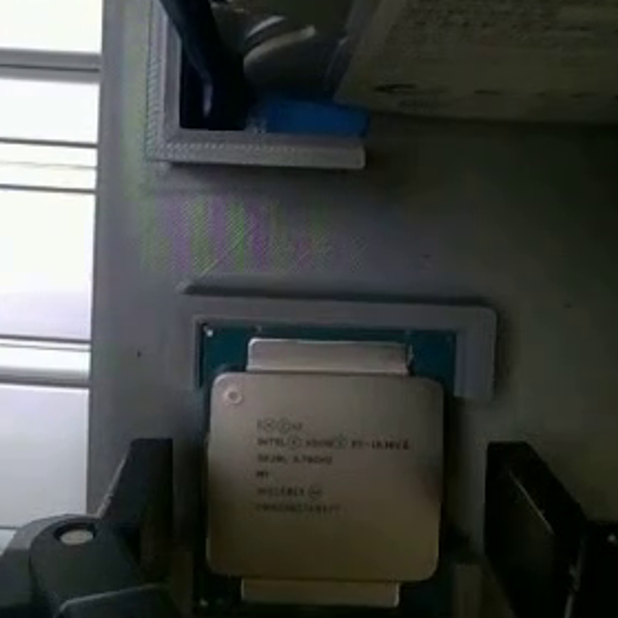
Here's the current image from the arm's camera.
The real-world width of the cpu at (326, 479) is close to four centimetres.
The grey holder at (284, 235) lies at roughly sixteen centimetres from the camera.
